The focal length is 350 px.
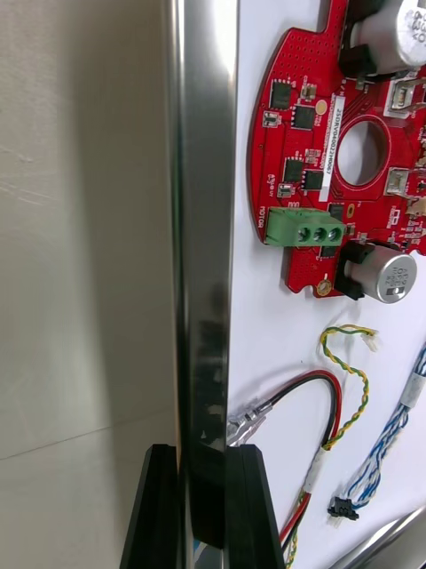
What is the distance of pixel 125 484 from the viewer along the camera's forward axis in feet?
0.48

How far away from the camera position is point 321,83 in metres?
0.12

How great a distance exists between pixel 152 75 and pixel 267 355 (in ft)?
0.38

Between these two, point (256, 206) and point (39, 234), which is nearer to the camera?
point (39, 234)

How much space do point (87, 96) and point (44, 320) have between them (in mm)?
66

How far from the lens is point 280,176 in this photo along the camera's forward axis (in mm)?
123

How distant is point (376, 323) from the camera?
0.18m

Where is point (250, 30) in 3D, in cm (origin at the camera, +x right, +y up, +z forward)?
(1.4, 7.7, 10.5)

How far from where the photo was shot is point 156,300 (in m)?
0.12

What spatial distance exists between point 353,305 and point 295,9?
0.12 metres

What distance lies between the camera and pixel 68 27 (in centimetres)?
8.7

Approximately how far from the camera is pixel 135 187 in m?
0.11

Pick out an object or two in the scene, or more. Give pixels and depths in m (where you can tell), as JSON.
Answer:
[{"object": "metal tray", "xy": [204, 178]}, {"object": "round red circuit board", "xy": [311, 178], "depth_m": 0.127}, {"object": "tabletop", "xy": [80, 266], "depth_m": 0.108}]

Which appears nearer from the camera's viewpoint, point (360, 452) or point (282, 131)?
point (282, 131)

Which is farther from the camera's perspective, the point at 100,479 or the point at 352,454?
the point at 352,454

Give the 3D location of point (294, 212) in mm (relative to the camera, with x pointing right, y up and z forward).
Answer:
(32, 26, 126)

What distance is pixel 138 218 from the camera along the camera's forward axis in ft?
0.36

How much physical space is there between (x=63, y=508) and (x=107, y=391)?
0.180 ft
